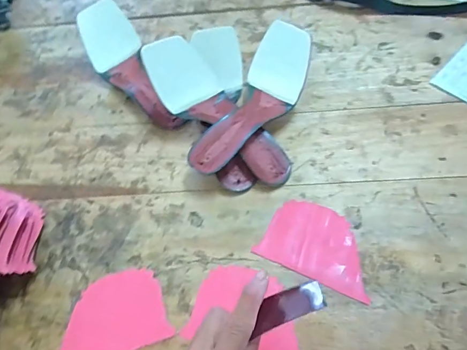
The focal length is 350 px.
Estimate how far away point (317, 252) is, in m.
0.415
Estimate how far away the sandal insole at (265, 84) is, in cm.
48.0
